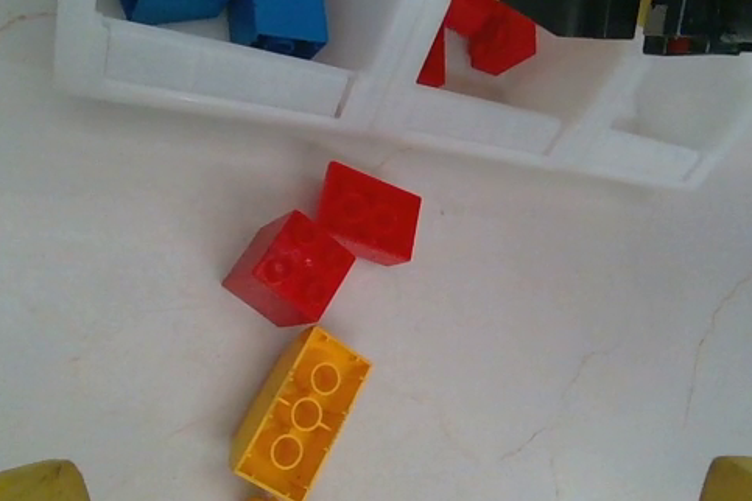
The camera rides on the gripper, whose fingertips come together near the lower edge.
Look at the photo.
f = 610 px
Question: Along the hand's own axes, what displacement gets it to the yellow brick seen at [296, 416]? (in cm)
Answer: left: 3.6 centimetres, then down: 8.6 centimetres, then forward: 12.1 centimetres

